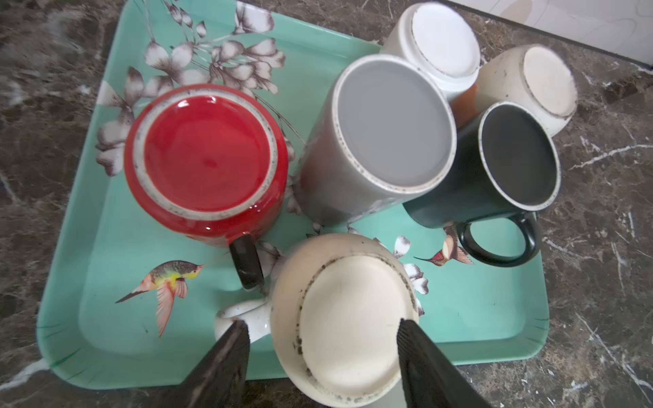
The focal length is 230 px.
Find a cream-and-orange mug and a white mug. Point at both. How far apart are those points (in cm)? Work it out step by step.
Cream-and-orange mug: pixel (545, 77), depth ≈ 19.7 cm
White mug: pixel (441, 38), depth ≈ 19.0 cm
Gap across the image ≈ 9.7 cm
Depth gap = 19.7 - 19.0 = 0.7 cm
Distance = √(gap across the image² + depth gap²) = √(9.7² + 0.7²) = 9.7 cm
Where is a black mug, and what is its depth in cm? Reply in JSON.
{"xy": [516, 158], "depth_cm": 16.7}
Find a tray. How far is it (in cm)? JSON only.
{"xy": [106, 247], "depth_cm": 17.2}
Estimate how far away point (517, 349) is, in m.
0.24
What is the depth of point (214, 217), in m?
0.12
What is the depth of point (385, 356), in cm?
11.6
